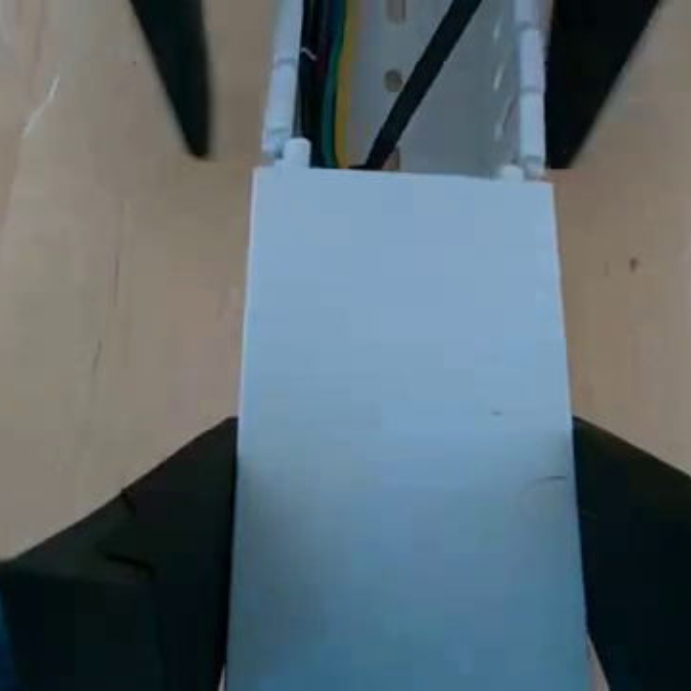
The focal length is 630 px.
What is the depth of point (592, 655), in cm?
8.3
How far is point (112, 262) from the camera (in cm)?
14.0
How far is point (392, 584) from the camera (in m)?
0.081
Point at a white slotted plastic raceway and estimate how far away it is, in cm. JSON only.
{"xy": [407, 386], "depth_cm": 9.0}
